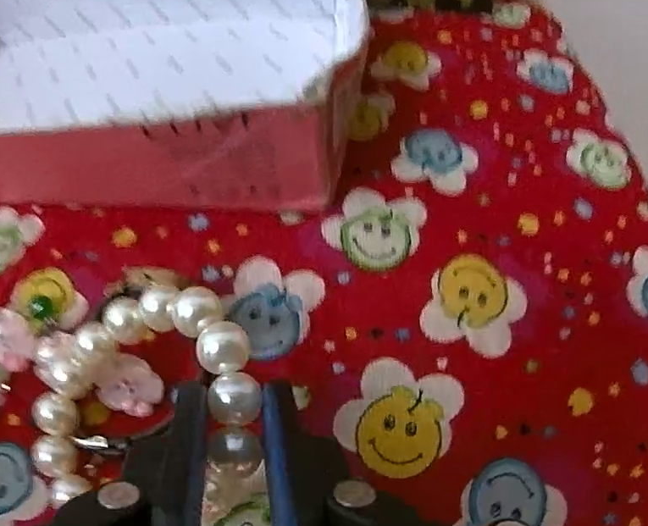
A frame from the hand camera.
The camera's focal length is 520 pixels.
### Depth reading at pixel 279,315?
around 0.177 m

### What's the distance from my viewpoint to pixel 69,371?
around 0.145 m

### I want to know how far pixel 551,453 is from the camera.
around 0.145 m

